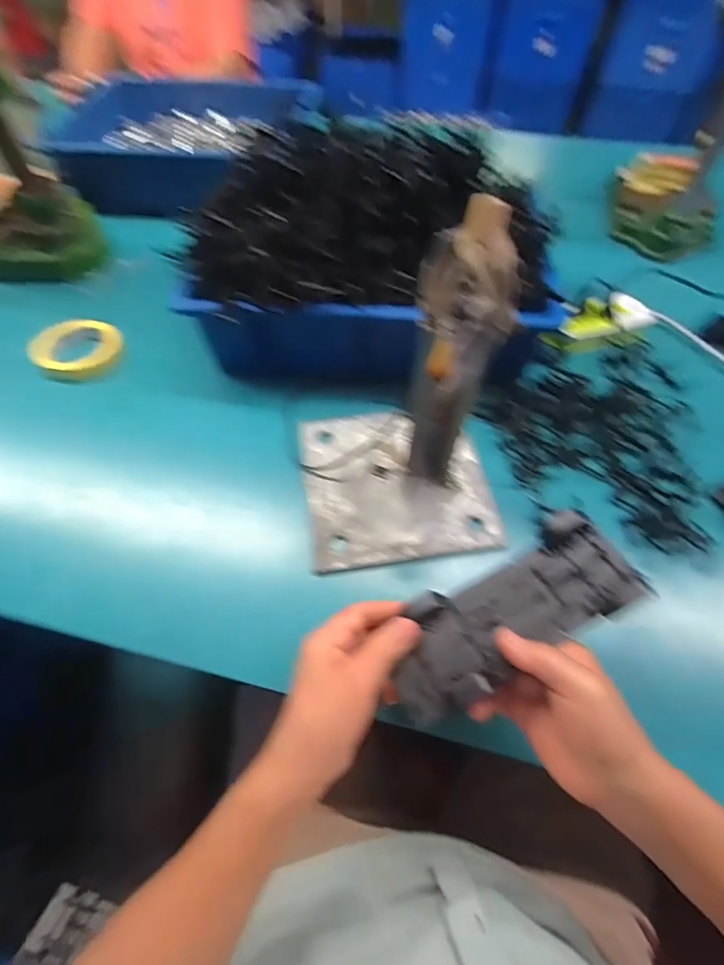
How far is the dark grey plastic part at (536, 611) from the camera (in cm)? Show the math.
Opposite edges: (394, 703), (623, 557)
Actual size ≈ 20.3 cm
Size in pixels = √((623 - 394)² + (703 - 557)²) = 272 px
Focal length ≈ 430 px
Distance from the camera = focal length × actual size / size in pixels = 430 × 20.3 / 272 = 32.1 cm
